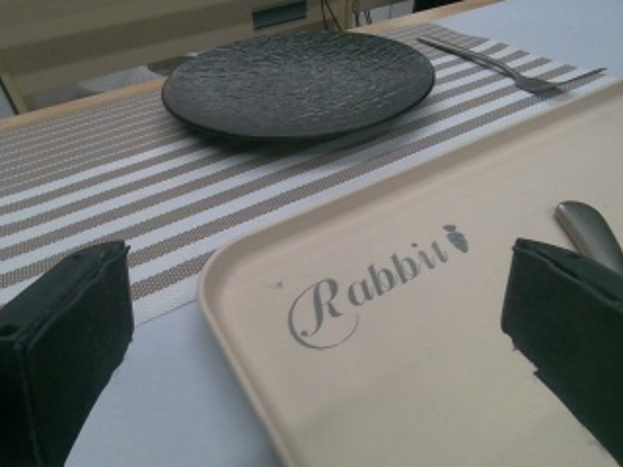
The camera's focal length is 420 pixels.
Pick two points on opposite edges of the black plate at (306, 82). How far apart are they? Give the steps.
Actual size ≈ 19.8 cm
Edge pixels: (162, 93), (432, 76)
Apparent size = sqrt((432 - 162)^2 + (93 - 76)^2) = 271 px
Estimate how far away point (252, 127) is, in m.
0.279
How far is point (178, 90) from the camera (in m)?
0.327
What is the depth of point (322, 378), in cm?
15.5
